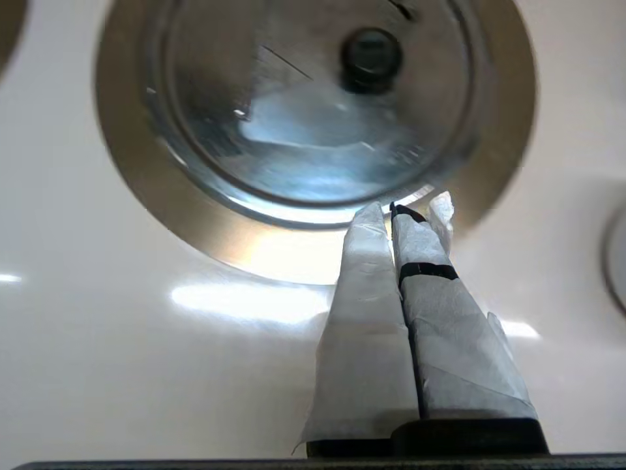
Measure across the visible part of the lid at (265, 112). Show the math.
Physical size ≈ 22.1 cm
Edge pixels: (152, 112), (476, 112)
Size in pixels = 476 - 152 = 324 px
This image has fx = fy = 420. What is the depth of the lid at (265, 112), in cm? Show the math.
Distance from the camera = focal length × physical size / size in pixels = 420 × 22.1 / 324 = 28.6 cm
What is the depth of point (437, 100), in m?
0.30
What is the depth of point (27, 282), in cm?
25.3
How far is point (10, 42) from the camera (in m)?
0.28
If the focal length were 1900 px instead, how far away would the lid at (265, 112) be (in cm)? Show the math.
Distance from the camera = focal length × physical size / size in pixels = 1900 × 22.1 / 324 = 129.6 cm
